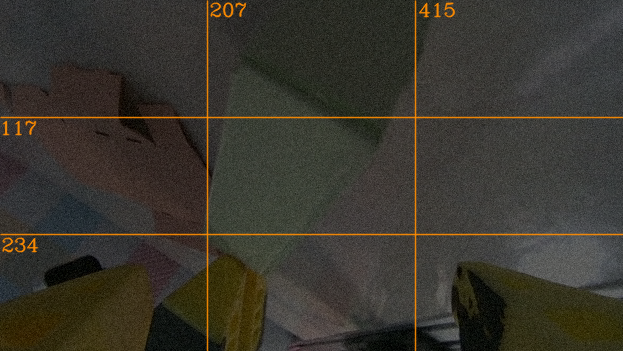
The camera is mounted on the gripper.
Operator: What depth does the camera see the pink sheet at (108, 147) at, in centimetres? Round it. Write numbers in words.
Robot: Forty-four centimetres.
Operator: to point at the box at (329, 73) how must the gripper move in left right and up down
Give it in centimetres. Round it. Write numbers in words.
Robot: Right by one centimetre, then up by four centimetres.
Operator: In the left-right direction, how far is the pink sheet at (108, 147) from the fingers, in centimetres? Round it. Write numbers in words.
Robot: Left by twenty centimetres.
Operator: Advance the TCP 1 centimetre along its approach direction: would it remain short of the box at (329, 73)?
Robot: Yes.
